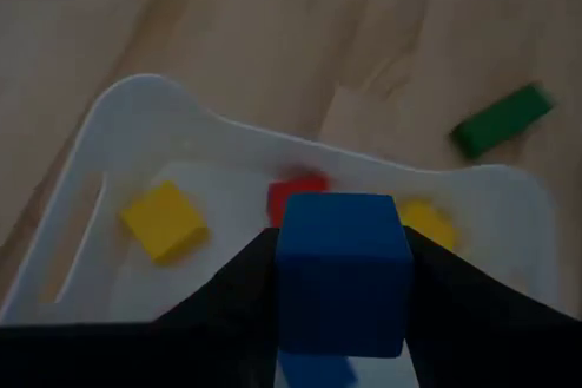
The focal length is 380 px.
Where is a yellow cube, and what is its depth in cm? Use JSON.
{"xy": [161, 217], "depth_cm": 18.9}
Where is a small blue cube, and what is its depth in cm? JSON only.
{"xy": [344, 265], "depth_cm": 7.9}
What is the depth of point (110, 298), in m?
0.200
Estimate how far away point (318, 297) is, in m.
0.081
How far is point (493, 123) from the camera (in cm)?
25.7
